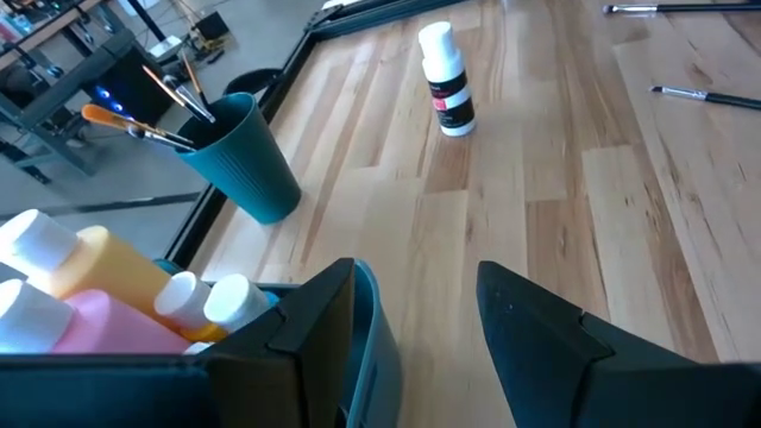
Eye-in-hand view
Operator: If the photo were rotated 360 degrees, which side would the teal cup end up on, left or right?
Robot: left
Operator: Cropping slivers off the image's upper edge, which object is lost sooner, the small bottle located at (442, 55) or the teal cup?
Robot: the small bottle
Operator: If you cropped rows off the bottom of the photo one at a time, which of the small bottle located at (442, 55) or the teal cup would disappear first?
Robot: the teal cup
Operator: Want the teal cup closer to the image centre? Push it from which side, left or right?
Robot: left
